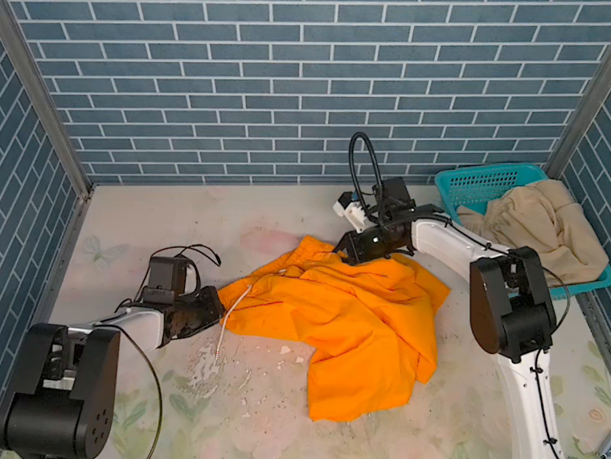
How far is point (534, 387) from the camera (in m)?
0.641
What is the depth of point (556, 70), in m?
1.035
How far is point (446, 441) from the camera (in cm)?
84.7
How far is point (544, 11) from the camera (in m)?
0.938
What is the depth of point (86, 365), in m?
0.492
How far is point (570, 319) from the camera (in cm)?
100.3
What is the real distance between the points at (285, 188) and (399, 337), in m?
0.529
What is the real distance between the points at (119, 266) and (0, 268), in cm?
23.4
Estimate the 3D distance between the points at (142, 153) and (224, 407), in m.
0.665
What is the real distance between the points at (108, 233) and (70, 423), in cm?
74.1
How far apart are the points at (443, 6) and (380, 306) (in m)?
0.584
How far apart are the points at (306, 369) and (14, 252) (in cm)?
63.7
